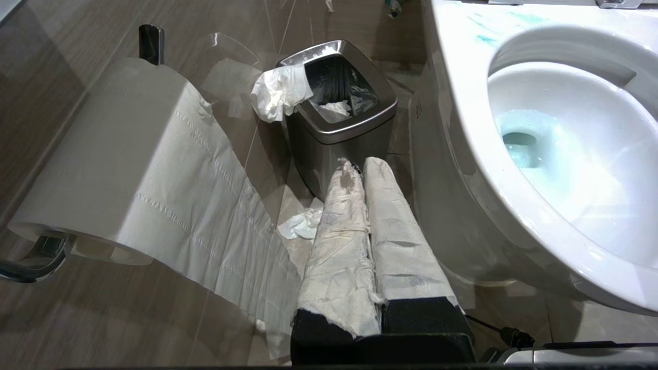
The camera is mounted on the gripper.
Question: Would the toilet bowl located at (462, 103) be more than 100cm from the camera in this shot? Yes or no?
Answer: no

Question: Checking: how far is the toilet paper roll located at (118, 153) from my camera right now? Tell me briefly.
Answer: I'd estimate 16.5cm.

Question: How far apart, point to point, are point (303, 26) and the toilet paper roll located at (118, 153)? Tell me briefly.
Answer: About 80.5cm.

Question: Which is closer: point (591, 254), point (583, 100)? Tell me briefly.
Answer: Should be point (591, 254).

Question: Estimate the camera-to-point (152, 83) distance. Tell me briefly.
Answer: Roughly 18.6cm from the viewpoint.

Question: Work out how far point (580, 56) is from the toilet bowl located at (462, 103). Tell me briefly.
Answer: Straight line: 26.8cm.

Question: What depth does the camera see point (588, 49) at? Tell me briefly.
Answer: Roughly 51.7cm.

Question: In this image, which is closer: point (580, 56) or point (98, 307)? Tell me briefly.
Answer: I'd say point (98, 307).

